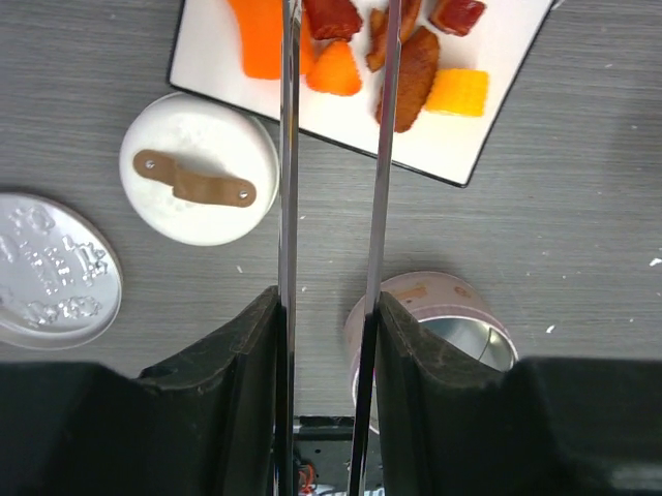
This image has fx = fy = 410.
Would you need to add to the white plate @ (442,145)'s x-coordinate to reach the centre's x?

No

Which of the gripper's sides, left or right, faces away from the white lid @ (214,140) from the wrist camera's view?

Right

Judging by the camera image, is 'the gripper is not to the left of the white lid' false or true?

True

